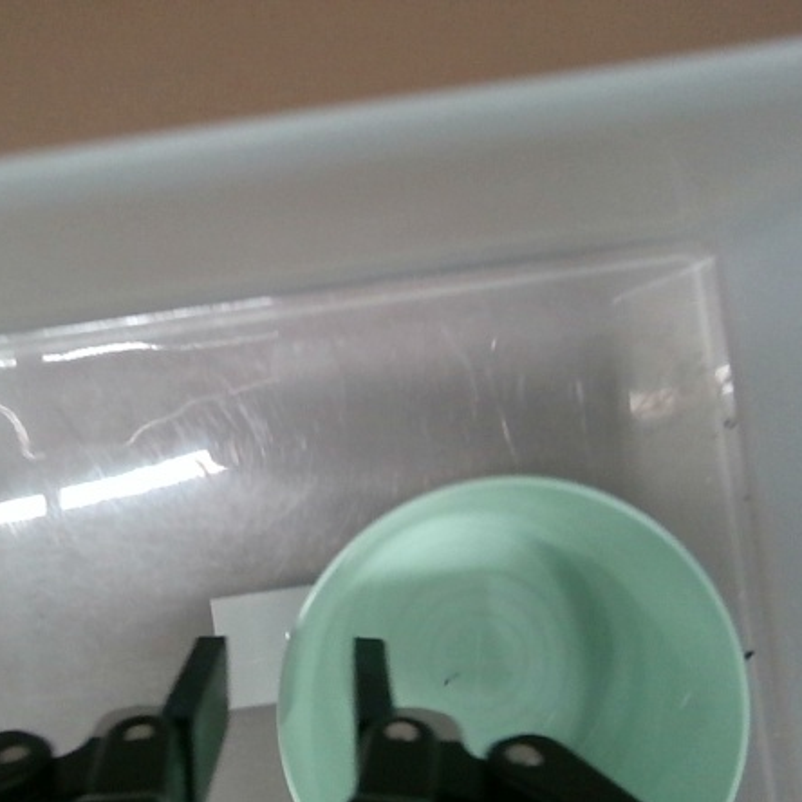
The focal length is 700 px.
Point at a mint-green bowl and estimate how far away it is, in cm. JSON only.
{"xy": [535, 609], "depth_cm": 22.4}
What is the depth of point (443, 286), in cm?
22.4
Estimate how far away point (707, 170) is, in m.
0.170
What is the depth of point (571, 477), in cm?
22.5
